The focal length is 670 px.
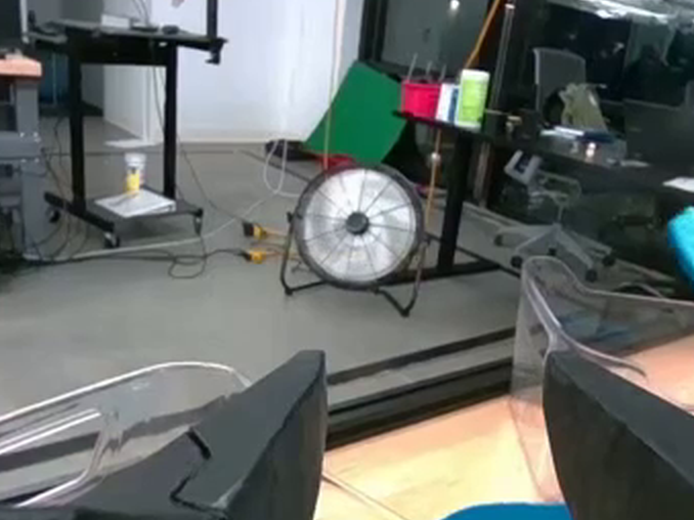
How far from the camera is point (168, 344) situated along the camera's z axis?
6.842 ft

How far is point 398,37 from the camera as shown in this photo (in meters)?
4.261

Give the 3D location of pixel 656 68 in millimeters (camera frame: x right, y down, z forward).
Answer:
(1552, -959, 3282)

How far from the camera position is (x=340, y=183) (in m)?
2.405

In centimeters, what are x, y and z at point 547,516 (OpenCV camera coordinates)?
(11.0, 14.1, 35.4)

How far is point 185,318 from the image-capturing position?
2.274 m

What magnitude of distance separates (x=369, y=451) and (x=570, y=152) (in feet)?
6.795

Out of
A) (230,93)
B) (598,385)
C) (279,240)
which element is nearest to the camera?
(598,385)

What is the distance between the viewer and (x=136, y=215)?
3.046m

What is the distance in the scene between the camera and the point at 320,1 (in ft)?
14.003

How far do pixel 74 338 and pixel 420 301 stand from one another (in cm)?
124.8

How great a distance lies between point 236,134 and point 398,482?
414.7 centimetres

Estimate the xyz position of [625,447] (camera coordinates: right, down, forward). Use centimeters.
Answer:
(3.3, 2.2, 7.6)

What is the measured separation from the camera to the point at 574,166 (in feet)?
7.244

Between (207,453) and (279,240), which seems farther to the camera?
(279,240)

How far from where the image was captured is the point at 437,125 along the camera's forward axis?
2429 mm

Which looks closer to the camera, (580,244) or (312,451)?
(312,451)

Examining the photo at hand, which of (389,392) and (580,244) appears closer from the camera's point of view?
(389,392)

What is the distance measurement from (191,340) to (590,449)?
6.914 ft

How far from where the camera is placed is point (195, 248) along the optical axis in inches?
115.13

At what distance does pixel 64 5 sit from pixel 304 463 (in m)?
3.598

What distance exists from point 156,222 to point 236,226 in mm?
425

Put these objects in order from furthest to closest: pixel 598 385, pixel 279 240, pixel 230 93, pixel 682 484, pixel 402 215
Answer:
pixel 230 93, pixel 279 240, pixel 402 215, pixel 598 385, pixel 682 484
